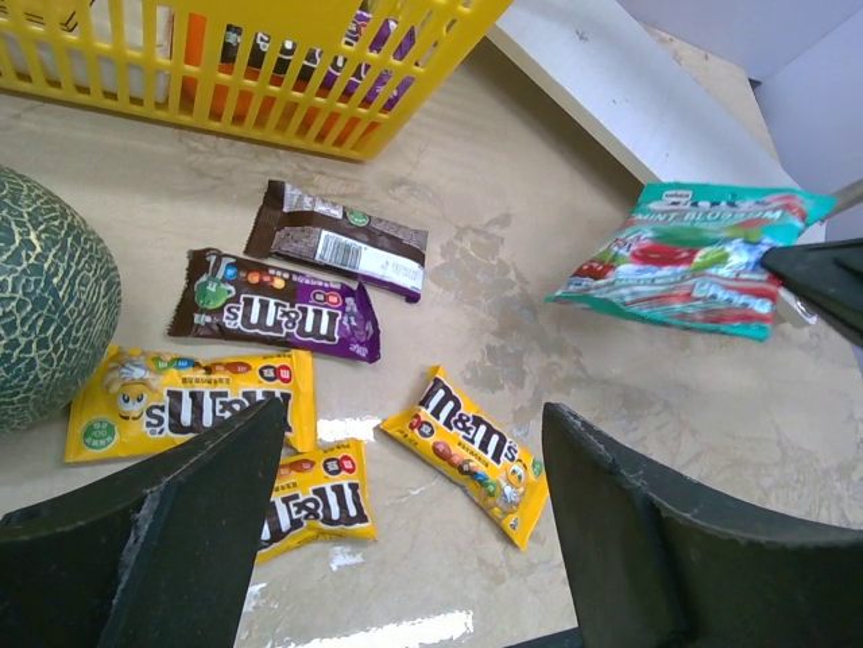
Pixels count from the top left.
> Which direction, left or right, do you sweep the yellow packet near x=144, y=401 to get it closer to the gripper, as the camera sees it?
right
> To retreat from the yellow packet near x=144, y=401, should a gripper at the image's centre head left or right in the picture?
right
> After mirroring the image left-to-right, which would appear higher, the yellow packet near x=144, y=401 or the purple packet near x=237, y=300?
the purple packet
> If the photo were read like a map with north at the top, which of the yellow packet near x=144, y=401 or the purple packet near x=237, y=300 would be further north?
the purple packet
